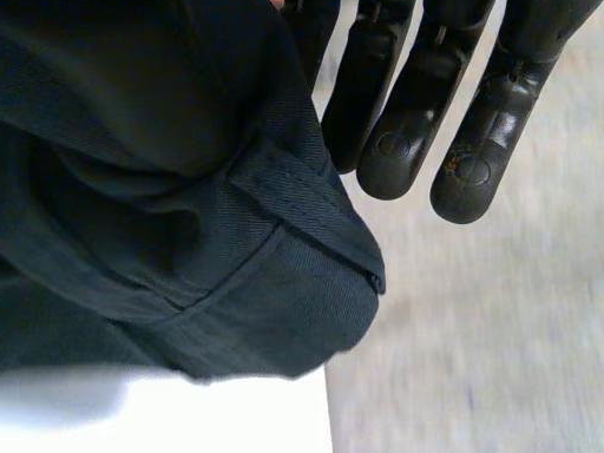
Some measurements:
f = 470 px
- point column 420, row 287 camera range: 0.576 meters.
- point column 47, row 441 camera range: 0.234 meters.
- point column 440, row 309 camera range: 0.555 meters.
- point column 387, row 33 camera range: 0.135 meters.
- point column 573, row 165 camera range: 0.546 meters.
